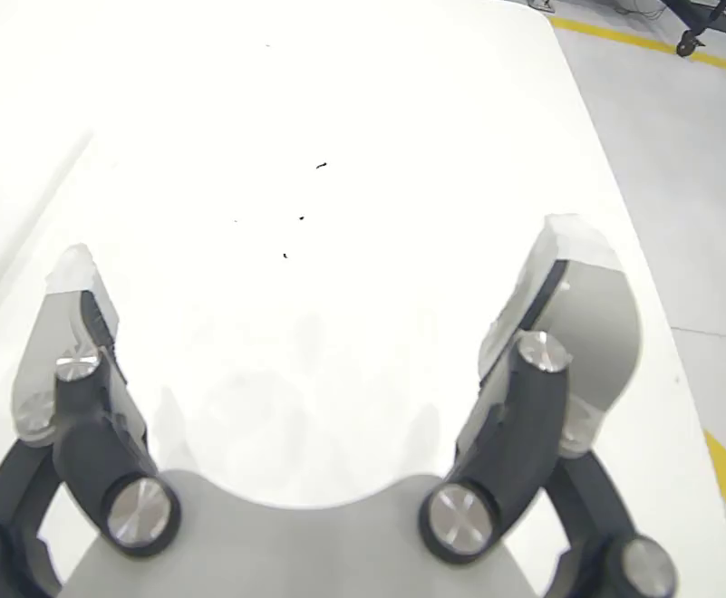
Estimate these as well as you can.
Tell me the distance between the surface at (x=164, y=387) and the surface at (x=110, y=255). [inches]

2.9 in.

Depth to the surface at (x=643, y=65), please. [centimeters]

181.9 cm.

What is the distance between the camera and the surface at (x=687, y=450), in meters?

0.248 m.

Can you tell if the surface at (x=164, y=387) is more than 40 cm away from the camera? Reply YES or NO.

NO.

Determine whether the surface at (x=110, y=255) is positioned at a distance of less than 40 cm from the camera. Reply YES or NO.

YES.

